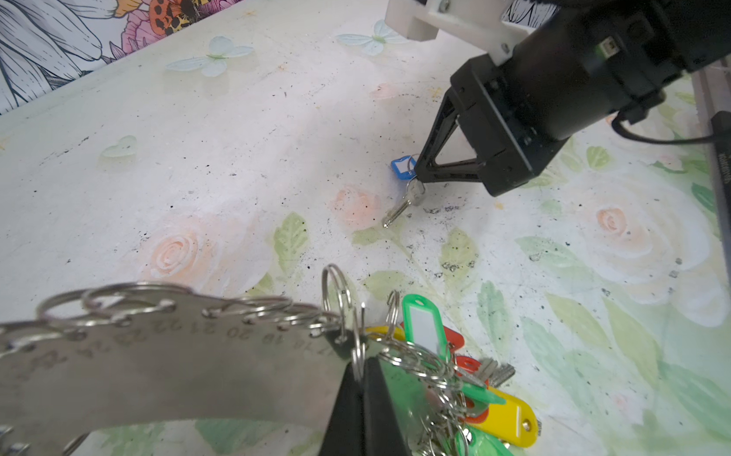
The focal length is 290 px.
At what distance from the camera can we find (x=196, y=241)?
0.799 ft

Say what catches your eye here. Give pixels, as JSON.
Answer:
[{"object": "keyring", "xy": [145, 366]}, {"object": "green tag", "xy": [425, 325]}]

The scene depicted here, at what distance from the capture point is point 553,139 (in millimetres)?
162

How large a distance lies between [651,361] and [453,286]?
0.130 meters

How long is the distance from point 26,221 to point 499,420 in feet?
1.280

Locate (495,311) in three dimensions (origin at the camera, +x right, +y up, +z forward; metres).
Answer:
(0.093, -0.055, 0.214)

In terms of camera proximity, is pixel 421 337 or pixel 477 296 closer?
pixel 421 337

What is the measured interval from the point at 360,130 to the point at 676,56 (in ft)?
0.818

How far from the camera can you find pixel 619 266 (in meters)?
0.234

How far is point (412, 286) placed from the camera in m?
0.224

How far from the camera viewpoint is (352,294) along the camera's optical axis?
0.716 ft

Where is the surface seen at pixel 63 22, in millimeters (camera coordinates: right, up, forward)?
(-403, 256, 373)

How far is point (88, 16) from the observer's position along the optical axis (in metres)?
0.390

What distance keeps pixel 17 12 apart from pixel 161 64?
0.489 ft

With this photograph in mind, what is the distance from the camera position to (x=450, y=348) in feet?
0.597

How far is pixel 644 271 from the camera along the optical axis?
0.232 metres

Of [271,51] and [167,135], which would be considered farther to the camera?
[271,51]

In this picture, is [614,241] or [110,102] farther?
[110,102]
